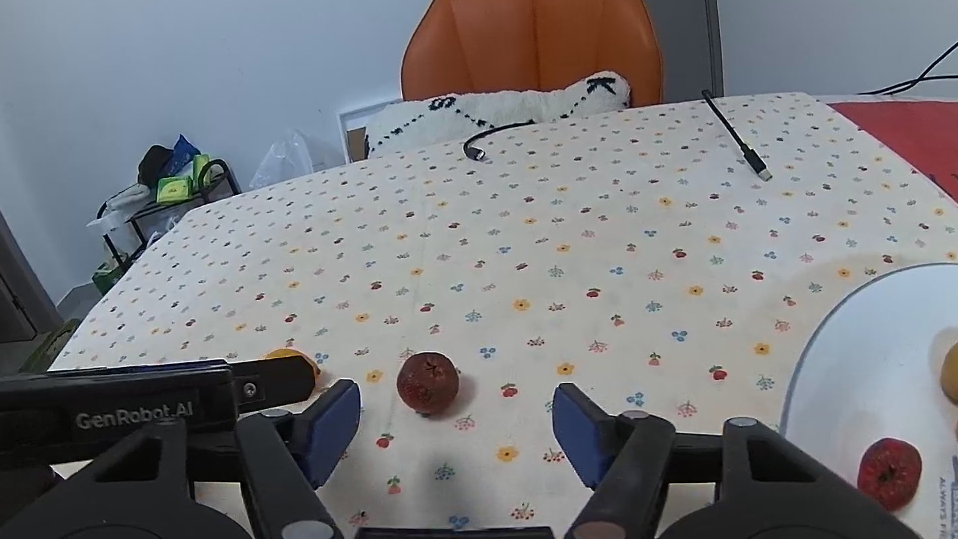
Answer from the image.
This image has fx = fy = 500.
In a left-to-right mirrored copy of this picture, which half holds the part of the white plate near 865,383: right or left?
(A) right
(B) left

B

From the middle of the image, which direction, right or left, should a sideways sweep go so that it meets the white plate near 865,383 on its way to the border?
(A) right
(B) left

A

